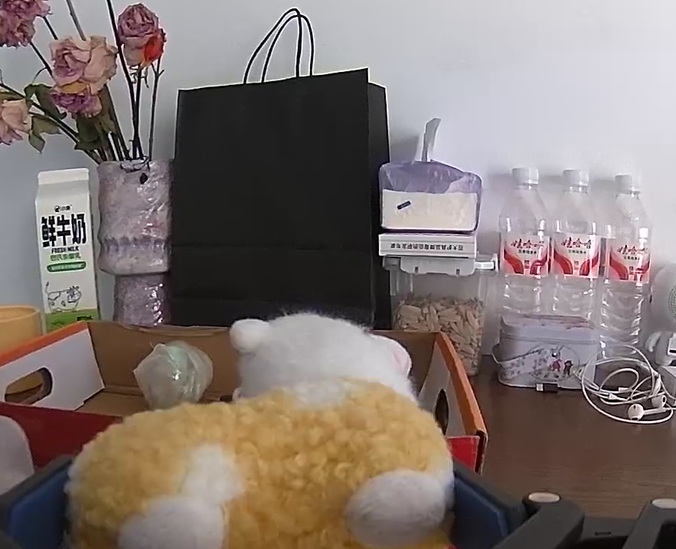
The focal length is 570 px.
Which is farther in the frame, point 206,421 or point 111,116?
point 111,116

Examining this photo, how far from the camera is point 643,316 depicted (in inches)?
23.75

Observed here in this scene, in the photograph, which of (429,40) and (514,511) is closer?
(514,511)

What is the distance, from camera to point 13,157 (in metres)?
0.875

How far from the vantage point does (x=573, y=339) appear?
54.0cm

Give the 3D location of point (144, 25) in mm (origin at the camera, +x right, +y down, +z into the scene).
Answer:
(-209, -288, 576)

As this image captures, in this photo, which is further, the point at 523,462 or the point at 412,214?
the point at 412,214

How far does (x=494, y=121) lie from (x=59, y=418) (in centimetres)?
58.5

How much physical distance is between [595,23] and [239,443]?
706 mm

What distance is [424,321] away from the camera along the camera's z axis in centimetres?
59.0

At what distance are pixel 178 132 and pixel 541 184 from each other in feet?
1.438

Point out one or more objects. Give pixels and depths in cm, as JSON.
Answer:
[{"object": "yellow-and-white plush sheep", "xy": [266, 482], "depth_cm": 10.5}]

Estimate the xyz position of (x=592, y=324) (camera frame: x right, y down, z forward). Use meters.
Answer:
(0.274, 0.047, 0.565)

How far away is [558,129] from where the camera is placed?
642mm

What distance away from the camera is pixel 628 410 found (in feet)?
1.499

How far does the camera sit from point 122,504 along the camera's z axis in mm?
93

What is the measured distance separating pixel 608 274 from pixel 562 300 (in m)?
0.063

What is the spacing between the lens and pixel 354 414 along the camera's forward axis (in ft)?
0.384
